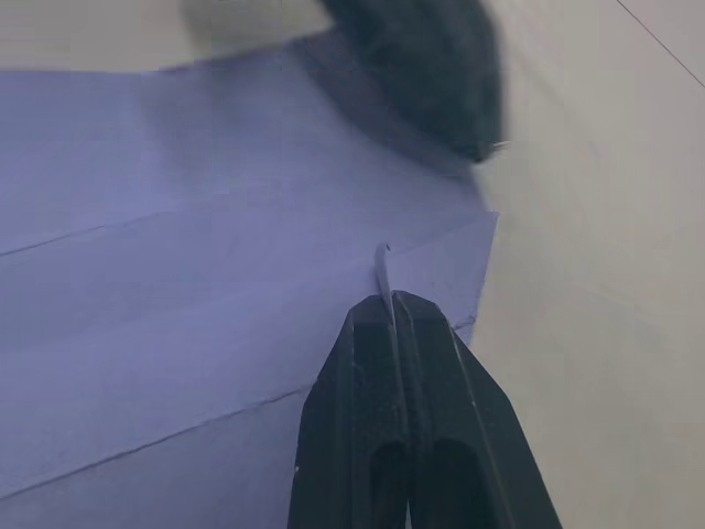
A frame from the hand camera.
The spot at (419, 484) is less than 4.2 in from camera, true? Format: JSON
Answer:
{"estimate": true}
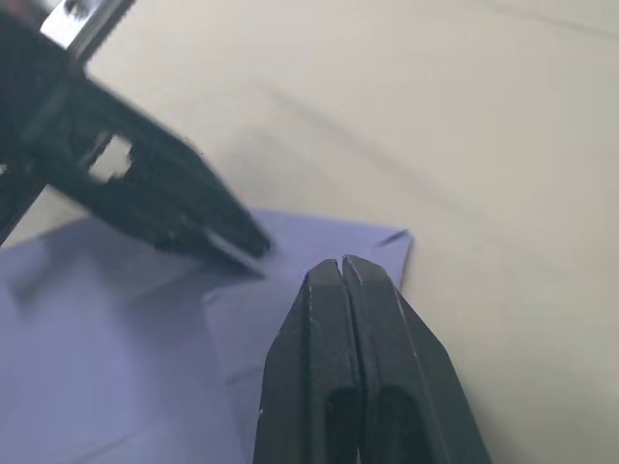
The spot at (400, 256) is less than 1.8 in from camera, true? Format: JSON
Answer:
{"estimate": false}
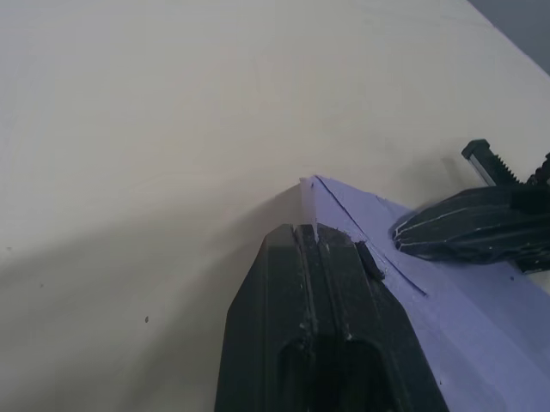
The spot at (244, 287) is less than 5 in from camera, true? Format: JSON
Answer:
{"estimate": true}
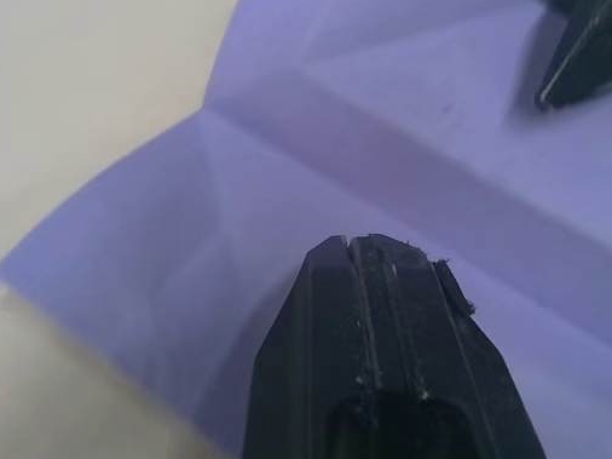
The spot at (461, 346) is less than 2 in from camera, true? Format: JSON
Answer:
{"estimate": false}
